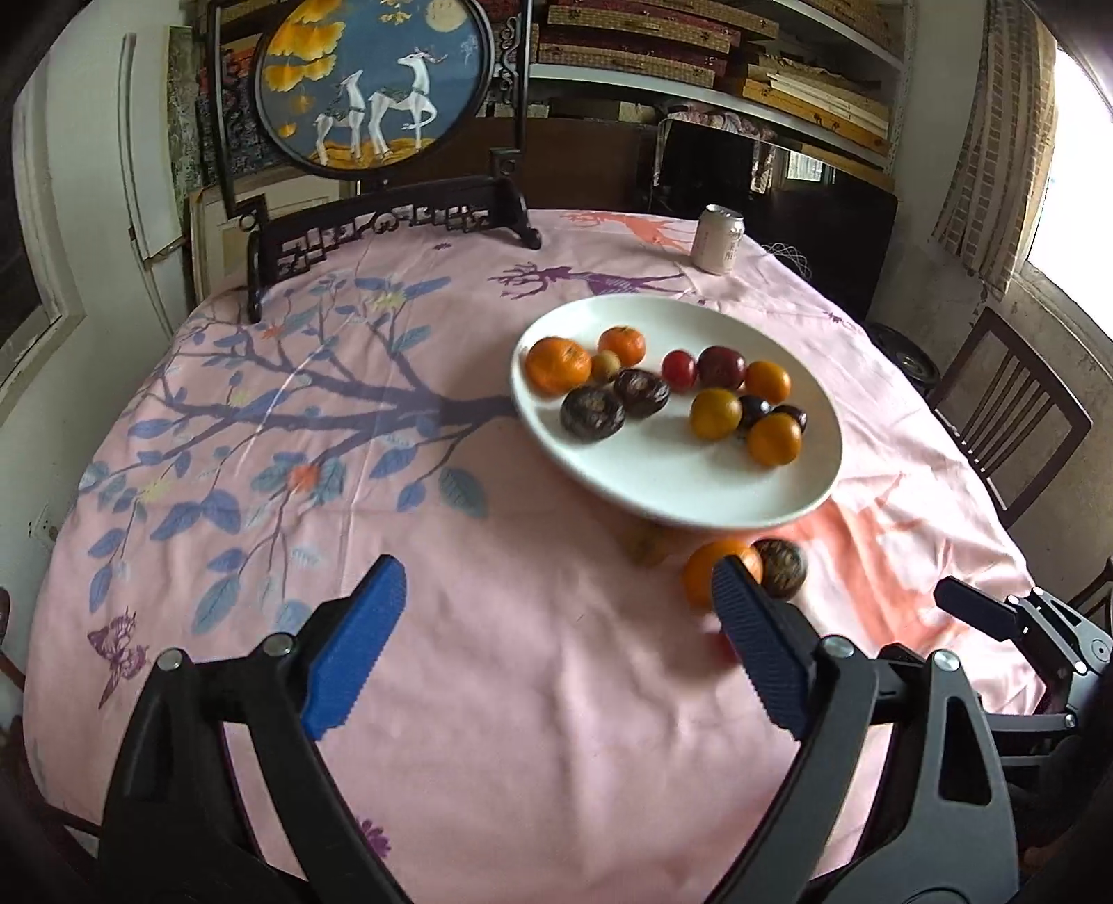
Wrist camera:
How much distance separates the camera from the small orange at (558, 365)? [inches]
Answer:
11.3 in.
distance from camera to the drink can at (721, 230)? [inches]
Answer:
19.3 in.
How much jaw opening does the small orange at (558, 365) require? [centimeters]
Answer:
4.5 cm.
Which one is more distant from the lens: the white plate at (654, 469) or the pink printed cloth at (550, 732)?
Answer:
The white plate.
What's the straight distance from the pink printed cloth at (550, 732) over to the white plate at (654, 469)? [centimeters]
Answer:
17.2 cm.
